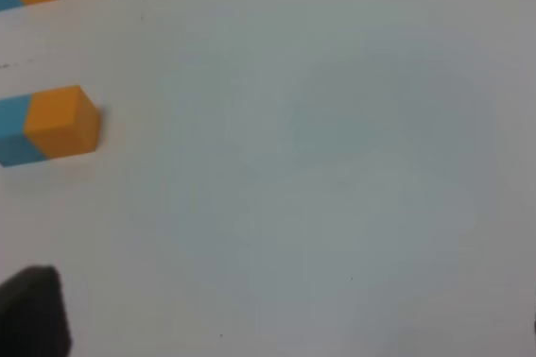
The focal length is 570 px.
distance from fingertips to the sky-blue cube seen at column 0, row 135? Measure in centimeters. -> Around 32.0cm
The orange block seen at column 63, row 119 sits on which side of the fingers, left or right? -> Left
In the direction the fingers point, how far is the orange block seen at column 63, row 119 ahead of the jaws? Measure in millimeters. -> Around 256mm
